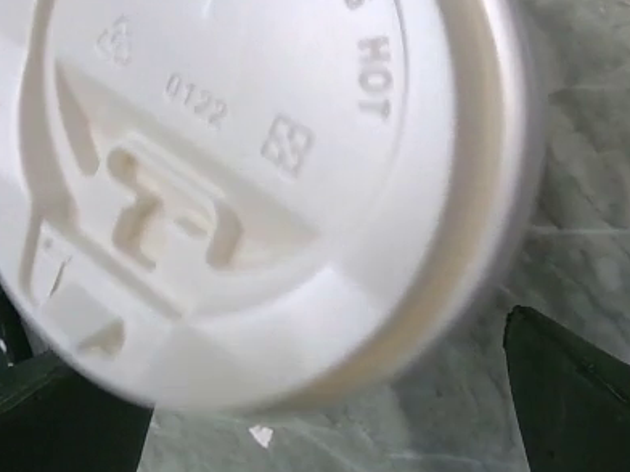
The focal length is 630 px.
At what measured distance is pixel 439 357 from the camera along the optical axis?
0.651 ft

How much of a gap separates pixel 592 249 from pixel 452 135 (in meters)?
0.12

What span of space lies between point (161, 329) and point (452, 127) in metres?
0.05

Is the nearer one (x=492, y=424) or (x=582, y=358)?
(x=582, y=358)

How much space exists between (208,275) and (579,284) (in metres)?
0.13

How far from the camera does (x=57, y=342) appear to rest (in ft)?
0.31

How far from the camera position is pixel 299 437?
225mm

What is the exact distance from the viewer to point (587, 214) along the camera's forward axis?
174mm

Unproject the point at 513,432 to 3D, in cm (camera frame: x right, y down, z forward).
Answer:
(6.2, 6.1, 19.1)

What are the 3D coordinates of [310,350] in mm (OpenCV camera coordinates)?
(0, 15, 81)

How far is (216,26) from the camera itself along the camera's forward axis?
8.4cm

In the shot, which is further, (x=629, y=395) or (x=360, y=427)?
(x=360, y=427)

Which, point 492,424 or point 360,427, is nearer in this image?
point 492,424

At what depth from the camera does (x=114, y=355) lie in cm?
9.1

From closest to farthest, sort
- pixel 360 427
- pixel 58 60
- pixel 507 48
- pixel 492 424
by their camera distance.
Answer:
pixel 507 48, pixel 58 60, pixel 492 424, pixel 360 427

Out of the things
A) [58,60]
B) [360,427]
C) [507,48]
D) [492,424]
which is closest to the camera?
[507,48]

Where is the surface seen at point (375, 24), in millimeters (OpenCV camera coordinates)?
(7, -25, 75)

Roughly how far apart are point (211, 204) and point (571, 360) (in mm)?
66

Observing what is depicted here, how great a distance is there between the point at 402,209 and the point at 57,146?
5.2cm

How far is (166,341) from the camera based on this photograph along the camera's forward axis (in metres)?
0.09

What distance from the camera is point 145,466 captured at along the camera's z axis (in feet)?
0.85

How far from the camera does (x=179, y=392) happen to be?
0.286 ft
